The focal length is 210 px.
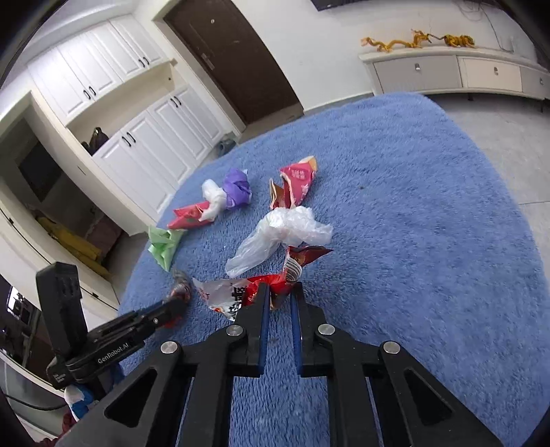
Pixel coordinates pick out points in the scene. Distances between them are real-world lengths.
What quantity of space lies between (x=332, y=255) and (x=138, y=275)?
368 millimetres

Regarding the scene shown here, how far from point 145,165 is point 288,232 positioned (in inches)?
73.91

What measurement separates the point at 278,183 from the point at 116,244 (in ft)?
11.54

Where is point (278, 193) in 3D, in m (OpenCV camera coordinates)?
(-0.001, -0.040, 0.209)

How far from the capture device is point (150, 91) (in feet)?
5.50

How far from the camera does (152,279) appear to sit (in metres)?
0.30

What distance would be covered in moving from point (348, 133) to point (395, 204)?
0.15m

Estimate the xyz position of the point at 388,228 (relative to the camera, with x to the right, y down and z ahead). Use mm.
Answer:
(85, -5, 150)

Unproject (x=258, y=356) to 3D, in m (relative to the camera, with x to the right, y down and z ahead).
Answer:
(-0.008, 0.045, 0.068)

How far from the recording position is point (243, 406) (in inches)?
4.55

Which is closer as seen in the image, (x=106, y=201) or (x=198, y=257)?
(x=198, y=257)

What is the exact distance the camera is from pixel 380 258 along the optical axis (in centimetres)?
14.0

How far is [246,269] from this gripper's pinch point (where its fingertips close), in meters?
0.07

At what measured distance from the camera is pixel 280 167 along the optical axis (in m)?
0.29

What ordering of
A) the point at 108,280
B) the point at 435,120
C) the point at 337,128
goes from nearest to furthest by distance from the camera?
1. the point at 435,120
2. the point at 337,128
3. the point at 108,280

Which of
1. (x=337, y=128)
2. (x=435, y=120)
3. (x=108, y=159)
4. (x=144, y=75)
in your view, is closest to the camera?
(x=435, y=120)

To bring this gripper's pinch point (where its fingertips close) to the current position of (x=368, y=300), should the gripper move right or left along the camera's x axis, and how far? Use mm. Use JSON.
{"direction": "right", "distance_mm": 58}

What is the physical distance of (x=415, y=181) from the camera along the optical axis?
159mm

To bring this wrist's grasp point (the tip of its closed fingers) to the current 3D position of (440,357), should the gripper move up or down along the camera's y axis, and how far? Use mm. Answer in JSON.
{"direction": "down", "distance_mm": 34}

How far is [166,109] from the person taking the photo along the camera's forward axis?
5.405 ft

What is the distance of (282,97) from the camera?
2035mm

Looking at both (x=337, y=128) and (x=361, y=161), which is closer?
(x=361, y=161)

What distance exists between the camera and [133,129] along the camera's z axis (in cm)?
136.3

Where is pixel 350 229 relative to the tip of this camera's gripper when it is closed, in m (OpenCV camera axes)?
(0.057, -0.040, 0.040)

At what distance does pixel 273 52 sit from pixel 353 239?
171.7 cm

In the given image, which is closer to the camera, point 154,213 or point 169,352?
point 169,352

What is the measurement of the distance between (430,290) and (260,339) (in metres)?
0.11
